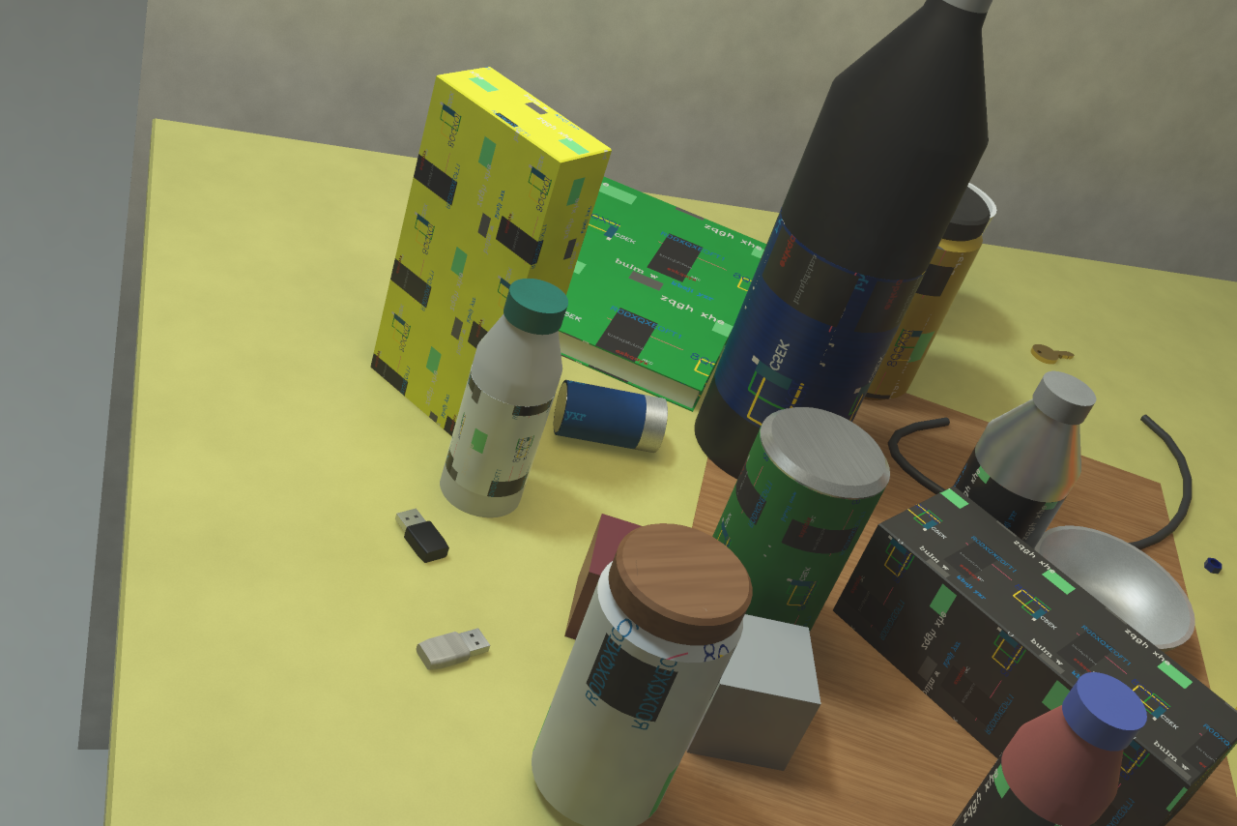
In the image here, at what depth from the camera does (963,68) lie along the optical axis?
0.695 meters

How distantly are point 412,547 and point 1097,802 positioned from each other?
1.124 ft

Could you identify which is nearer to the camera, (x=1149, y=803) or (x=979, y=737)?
(x=1149, y=803)

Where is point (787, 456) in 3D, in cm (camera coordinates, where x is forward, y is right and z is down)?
(64.6, 7.9, 2.0)

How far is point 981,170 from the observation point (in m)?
1.295

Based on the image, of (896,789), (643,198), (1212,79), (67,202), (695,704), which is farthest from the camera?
(67,202)

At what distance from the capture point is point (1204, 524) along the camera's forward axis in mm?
946

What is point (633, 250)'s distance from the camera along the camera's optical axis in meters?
0.983

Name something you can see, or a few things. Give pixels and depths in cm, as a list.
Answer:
- plug [451, 648]: 65.0 cm
- book [655, 294]: 94.3 cm

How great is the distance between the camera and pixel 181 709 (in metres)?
0.588

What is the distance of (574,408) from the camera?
79.5 cm

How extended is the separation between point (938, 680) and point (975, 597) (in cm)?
5.3

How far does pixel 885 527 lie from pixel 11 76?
239.0 centimetres

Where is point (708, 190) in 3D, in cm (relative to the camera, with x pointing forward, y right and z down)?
(124.1, 8.1, -19.9)

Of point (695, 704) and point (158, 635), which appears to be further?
point (158, 635)

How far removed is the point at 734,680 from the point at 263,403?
1.015 ft

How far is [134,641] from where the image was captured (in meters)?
0.609

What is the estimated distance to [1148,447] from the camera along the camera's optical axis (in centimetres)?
100.8
